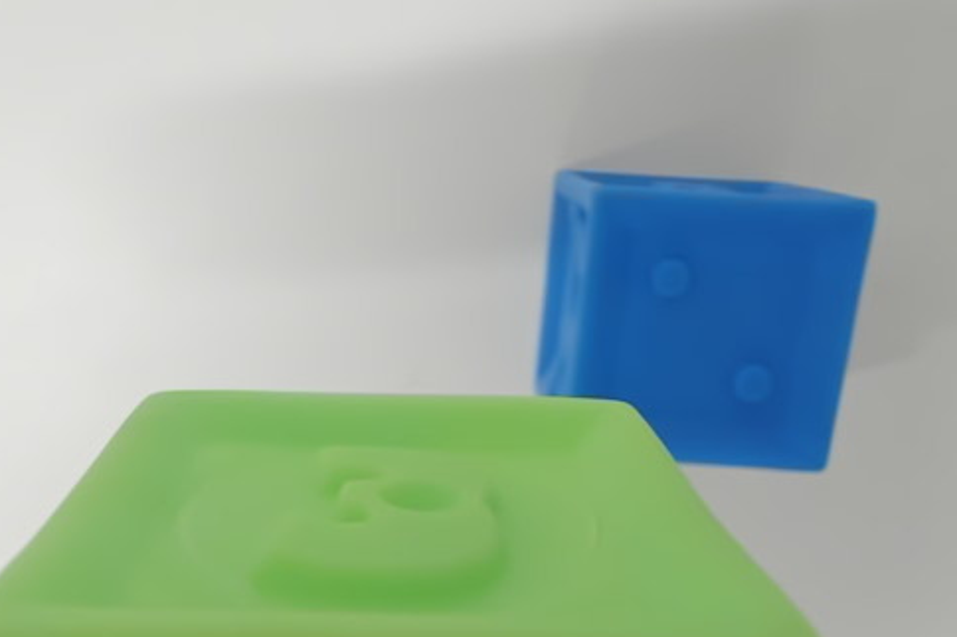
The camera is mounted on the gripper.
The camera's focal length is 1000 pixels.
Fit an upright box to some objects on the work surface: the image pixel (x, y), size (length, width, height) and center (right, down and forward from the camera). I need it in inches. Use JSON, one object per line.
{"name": "blue cube block", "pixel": [722, 311], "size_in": [2.1, 2.1, 2.1], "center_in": [1.7, -0.1, 8.9]}

